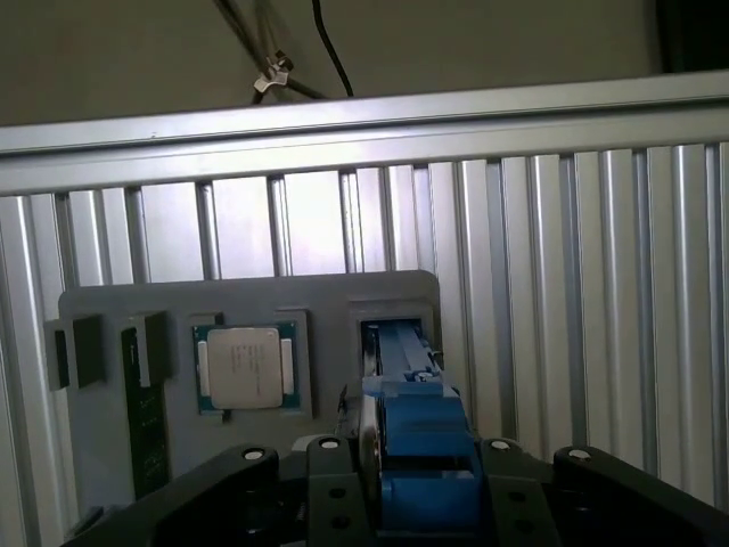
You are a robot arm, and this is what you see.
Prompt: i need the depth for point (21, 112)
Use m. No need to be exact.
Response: The camera is 1.03 m from point (21, 112).

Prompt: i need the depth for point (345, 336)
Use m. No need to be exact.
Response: The camera is 0.24 m from point (345, 336).

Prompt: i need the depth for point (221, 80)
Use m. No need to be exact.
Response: The camera is 1.02 m from point (221, 80).

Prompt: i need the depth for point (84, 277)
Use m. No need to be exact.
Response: The camera is 0.25 m from point (84, 277).

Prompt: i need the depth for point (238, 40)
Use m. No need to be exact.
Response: The camera is 1.02 m from point (238, 40).

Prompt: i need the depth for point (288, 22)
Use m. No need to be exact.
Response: The camera is 1.00 m from point (288, 22).

